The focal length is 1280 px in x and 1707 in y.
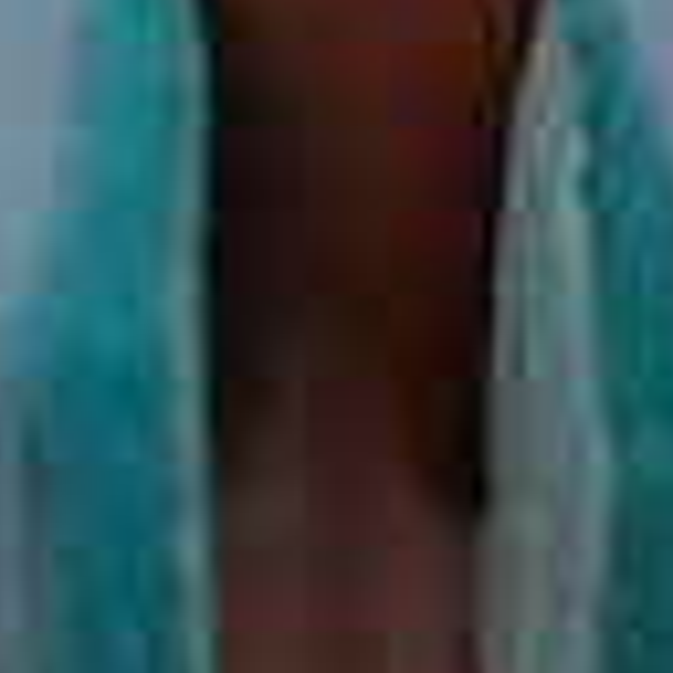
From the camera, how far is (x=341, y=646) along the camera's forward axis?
0.074 metres

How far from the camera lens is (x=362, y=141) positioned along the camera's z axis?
0.061 metres

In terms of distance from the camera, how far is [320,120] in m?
0.060

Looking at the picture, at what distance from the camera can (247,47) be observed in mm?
60

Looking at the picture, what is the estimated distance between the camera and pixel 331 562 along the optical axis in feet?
0.236

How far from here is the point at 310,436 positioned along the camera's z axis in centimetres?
6.8

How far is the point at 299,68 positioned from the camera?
5.9 cm

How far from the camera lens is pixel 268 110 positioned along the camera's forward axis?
0.199ft

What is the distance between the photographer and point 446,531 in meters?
0.074
